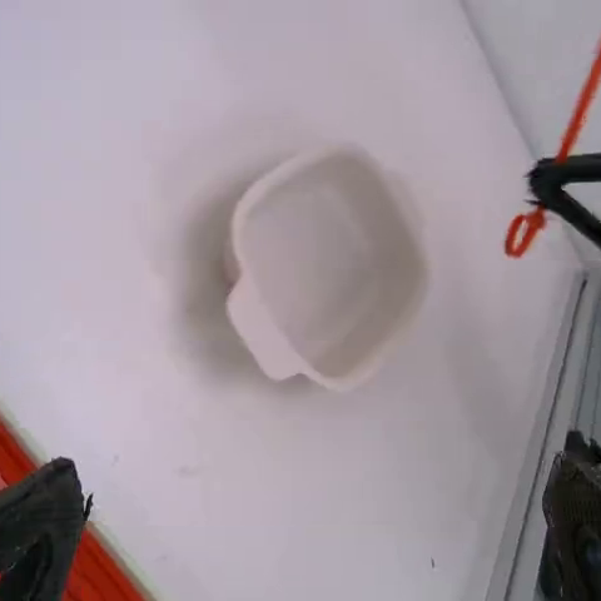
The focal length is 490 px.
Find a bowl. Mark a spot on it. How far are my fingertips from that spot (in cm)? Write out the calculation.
Where the fingertips would meet: pixel (315, 482), depth ≈ 9.5 cm
Bowl: pixel (327, 268), depth ≈ 38.2 cm
Forward = object depth - fingertip depth = 38.2 - 9.5 = 28.7 cm
Right of the fingertips ≈ 1.1 cm
Down from the fingertips ≈ -6.3 cm
Straight-line distance = √(forward² + right² + down²) = √(28.7² + 1.1² + (-6.3)²) = 29.4 cm
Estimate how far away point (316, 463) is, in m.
0.328
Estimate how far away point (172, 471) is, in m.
0.256
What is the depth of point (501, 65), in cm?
82.6
